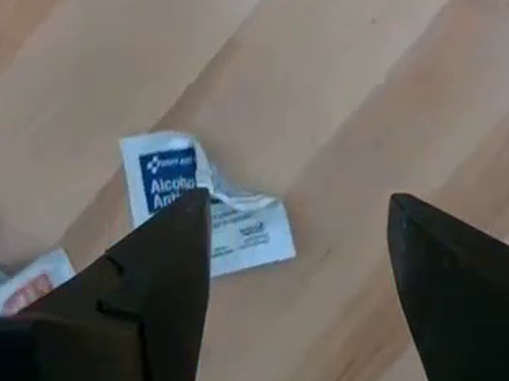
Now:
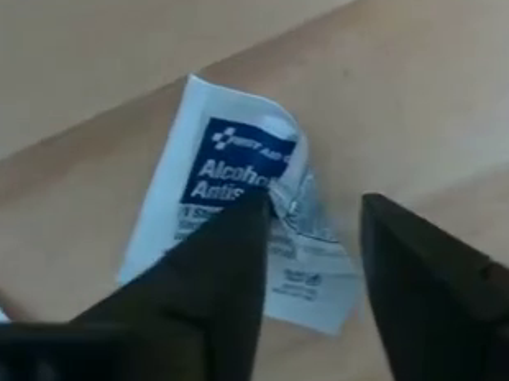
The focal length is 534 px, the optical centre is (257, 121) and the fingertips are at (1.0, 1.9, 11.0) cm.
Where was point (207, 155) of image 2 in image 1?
[150, 178]
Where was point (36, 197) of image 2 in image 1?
[104, 233]
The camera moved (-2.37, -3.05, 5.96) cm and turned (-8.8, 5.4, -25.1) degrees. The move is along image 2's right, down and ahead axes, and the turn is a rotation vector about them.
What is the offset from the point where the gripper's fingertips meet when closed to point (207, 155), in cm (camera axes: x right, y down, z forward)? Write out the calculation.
Match in image 1: (150, 178)
Lens distortion: small
Corrected for the turn = (150, 178) rotated by (8.8, -5.4, 25.1) degrees = (101, 35)
Shift in y = 35 - 155 = -120 px
Pixels from centre = 35 - 121 = -86 px
Depth = (focal length × move down - pixels from centre × move ahead) / shift = (534 × (-3.05) - (-86) × 5.96) / (-120) = (-1628.7 - (-512.56)) / (-120) = -1116.14 / (-120) = 9.3 cm
Right of the camera = (x - centre x) × depth / focal length = (207 - 257) × 9.3 / 534 = -0.9 cm
Down from the camera = (y - centre y) × depth / focal length = (155 - 121) × 9.3 / 534 = 0.6 cm
From the fingertips = (right, down, depth) - fingertips = (-0.9, 0.6, 9.3) - (1.0, 1.9, 11.0) = (-1.9, -1.3, -1.7) cm
If I closed now, would that point be between the fingertips? maybe
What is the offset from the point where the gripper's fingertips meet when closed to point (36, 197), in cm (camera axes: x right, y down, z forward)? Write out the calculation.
Match in image 1: (104, 233)
Lens distortion: small
Corrected for the turn = (104, 233) rotated by (8.8, -5.4, 25.1) degrees = (35, 67)
Shift in y = 67 - 197 = -130 px
Pixels from centre = 67 - 121 = -54 px
Depth = (focal length × move down - pixels from centre × move ahead) / shift = (534 × (-3.05) - (-54) × 5.96) / (-130) = (-1628.7 - (-321.84)) / (-130) = -1306.86 / (-130) = 10.1 cm
Right of the camera = (x - centre x) × depth / focal length = (36 - 257) × 10.1 / 534 = -4.2 cm
Down from the camera = (y - centre y) × depth / focal length = (197 - 121) × 10.1 / 534 = 1.4 cm
From the fingertips = (right, down, depth) - fingertips = (-4.2, 1.4, 10.1) - (1.0, 1.9, 11.0) = (-5.2, -0.5, -0.9) cm
If I closed now, would that point be between the fingertips? no
